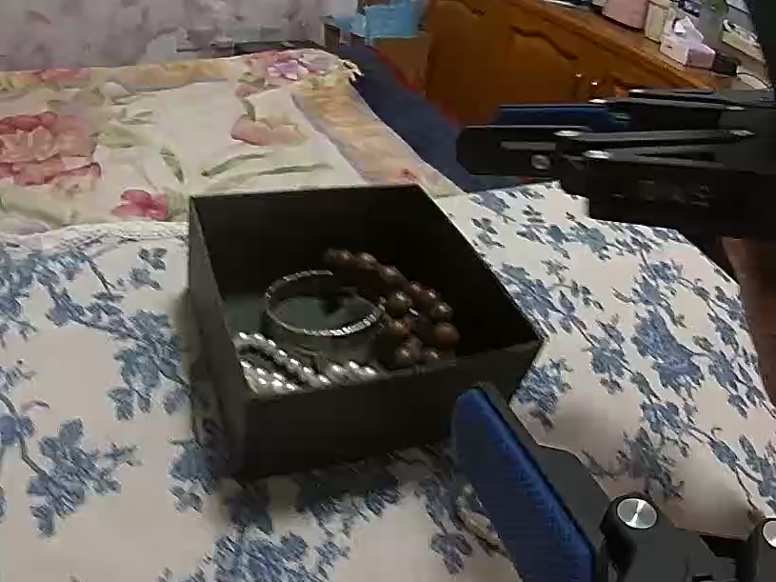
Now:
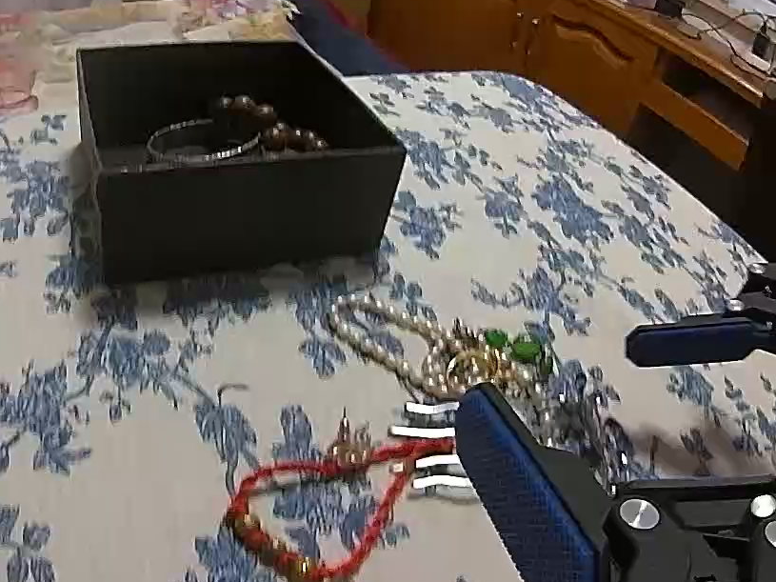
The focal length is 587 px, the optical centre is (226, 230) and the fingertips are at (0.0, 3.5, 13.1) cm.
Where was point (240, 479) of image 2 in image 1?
out of view
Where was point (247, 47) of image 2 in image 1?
[363, 192]
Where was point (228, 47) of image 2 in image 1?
[346, 193]
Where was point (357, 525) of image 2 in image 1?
out of view
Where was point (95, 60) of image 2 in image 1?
[213, 212]
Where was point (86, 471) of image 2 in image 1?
out of view
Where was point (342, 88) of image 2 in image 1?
[456, 236]
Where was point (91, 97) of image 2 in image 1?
[212, 257]
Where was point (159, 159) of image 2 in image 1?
[278, 330]
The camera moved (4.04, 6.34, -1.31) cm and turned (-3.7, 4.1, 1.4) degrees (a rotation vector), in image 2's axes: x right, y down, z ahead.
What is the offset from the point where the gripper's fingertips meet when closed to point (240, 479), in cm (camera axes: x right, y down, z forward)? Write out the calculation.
In image 1: out of view, so can't triangulate
Estimated depth ≈ 17.7 cm
Right of the camera ≈ 0.5 cm
Down from the camera ≈ 8.0 cm
From the fingertips = (right, down, depth) − fingertips = (0.5, 8.0, 17.7) − (0.0, 3.5, 13.1) = (0.5, 4.5, 4.6) cm
Would the fingertips close on that exact spot? no
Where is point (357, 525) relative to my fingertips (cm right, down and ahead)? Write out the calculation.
In image 1: out of view, so can't triangulate
Estimated depth ≈ 16.5 cm
Right of the camera ≈ 4.1 cm
Down from the camera ≈ 9.3 cm
From the fingertips = (right, down, depth) − fingertips = (4.1, 9.3, 16.5) − (0.0, 3.5, 13.1) = (4.1, 5.8, 3.4) cm
Would the fingertips close on that exact spot? no
